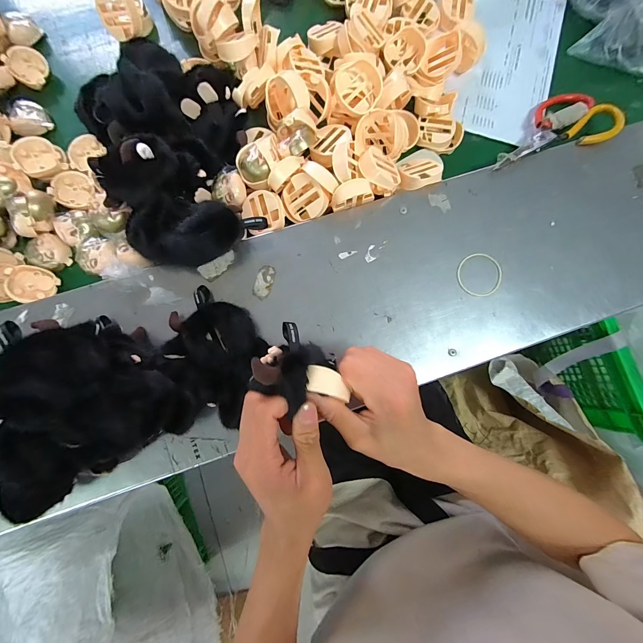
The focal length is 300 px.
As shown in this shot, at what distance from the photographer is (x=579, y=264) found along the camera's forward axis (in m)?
0.387

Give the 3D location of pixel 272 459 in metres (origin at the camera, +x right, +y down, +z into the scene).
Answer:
(-0.036, 0.101, 0.219)

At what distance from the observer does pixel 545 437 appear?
59.6 centimetres

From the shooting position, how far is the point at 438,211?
1.287ft

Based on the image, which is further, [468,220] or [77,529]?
[77,529]

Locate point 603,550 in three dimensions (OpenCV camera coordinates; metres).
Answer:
(0.269, 0.219, 0.286)

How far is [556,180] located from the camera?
1.315ft

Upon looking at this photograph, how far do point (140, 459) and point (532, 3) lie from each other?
859mm

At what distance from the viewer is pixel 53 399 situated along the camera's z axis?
23.6 cm

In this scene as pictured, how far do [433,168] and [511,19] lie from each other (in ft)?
1.095

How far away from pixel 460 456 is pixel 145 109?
0.516 meters

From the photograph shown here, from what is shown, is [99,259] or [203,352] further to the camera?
[99,259]

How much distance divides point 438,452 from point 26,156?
0.593 m

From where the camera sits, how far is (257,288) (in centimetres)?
36.6

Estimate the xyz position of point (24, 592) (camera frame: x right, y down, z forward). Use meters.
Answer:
(-0.432, 0.394, 0.435)

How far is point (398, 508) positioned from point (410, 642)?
0.139m

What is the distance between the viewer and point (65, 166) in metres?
0.391

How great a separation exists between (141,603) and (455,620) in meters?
0.535

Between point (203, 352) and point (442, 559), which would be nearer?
point (203, 352)

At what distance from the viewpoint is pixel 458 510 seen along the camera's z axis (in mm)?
416

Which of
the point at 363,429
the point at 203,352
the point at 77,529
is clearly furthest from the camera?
the point at 77,529

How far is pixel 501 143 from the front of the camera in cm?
43.5

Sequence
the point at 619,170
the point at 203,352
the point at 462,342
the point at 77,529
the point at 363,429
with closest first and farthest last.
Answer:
the point at 363,429 < the point at 203,352 < the point at 462,342 < the point at 619,170 < the point at 77,529
